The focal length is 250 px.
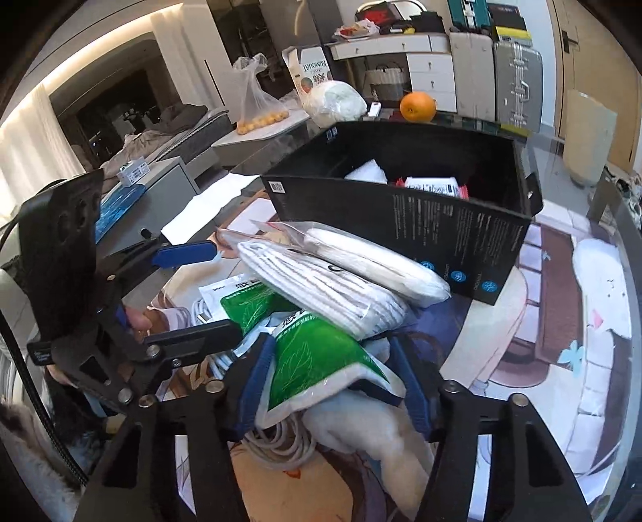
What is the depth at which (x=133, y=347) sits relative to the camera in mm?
89

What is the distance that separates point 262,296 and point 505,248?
138 mm

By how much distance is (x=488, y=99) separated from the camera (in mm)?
1099

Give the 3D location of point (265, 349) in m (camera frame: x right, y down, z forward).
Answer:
(-0.028, 0.030, 0.097)

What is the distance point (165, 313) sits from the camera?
20.8 centimetres

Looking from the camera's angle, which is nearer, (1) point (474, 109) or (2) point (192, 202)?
(2) point (192, 202)

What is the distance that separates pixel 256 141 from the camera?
864 mm

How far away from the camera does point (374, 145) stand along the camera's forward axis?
0.216 metres

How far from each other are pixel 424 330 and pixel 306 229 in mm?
94

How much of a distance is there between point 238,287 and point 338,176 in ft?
0.515

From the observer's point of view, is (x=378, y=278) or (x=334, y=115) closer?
(x=378, y=278)

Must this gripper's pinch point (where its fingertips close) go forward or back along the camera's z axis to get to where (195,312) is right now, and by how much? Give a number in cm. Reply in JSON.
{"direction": "forward", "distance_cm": 6.9}

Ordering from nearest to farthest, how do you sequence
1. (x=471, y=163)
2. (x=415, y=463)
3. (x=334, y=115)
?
(x=415, y=463) < (x=471, y=163) < (x=334, y=115)

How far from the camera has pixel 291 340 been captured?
0.104 metres

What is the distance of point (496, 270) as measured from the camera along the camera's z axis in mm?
117

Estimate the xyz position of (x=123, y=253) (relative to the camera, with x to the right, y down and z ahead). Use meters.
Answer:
(-0.184, -0.022, 0.157)

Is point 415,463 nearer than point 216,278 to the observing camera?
Yes

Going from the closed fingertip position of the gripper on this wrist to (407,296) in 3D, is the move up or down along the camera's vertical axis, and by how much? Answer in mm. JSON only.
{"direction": "up", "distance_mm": 28}

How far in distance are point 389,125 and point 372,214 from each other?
0.120 metres

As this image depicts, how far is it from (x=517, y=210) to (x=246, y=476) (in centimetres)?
21.7

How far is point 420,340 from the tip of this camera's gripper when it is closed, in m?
0.053

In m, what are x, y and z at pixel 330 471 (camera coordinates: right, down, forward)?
(-0.001, 0.104, 0.103)

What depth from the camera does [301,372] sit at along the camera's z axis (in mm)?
92

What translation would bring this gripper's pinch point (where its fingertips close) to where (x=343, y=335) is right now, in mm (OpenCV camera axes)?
(3, -13, -28)

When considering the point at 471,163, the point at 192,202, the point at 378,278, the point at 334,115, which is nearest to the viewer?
the point at 378,278

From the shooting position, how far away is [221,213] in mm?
306

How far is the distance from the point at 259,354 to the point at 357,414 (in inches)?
1.82
